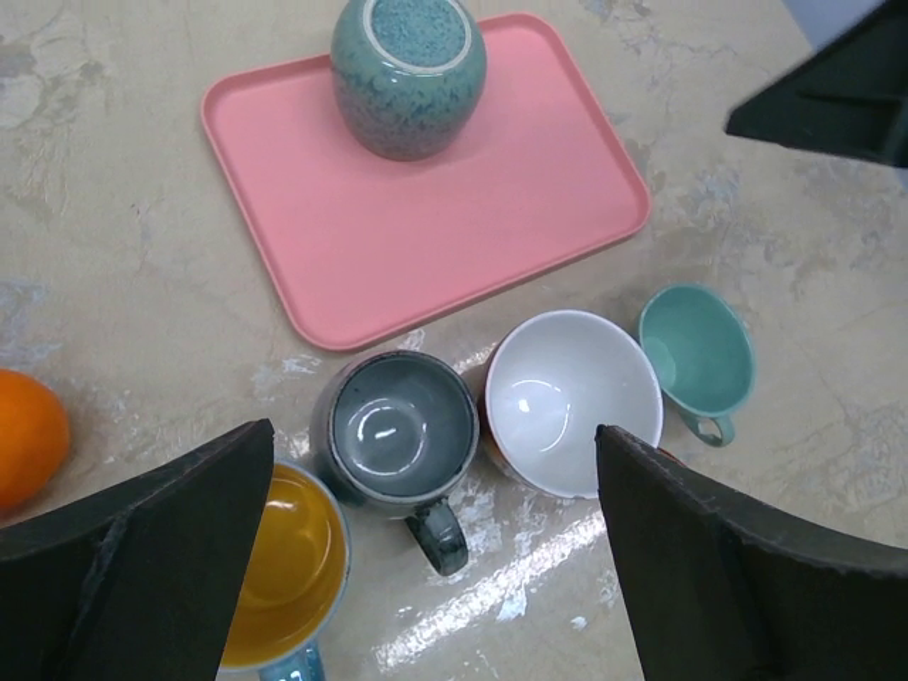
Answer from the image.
which way to nudge the arm for the pink tray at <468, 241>, left or right
right

How far forward until the jaws are level with the orange? Write numbers in words.
seven centimetres

Is the pointing axis of your fingers within 1.2 centimetres of the speckled green mug at <410, 73>?
no

Relative to the gripper, how far over to the left or right is the grey mug at <395, 426>? Write numbers in words.
left: four centimetres

How far left or right of the fingertips is the white-lined red cup at <571, 399>? Write numbers in words.
right: eight centimetres

Is the teal cup at <695, 352> positioned less than 52 centimetres from the arm's fingertips?
yes

Tell me how far the end effector's fingertips are from the yellow-lined mug at <285, 566>. Write numbers in words.
fourteen centimetres

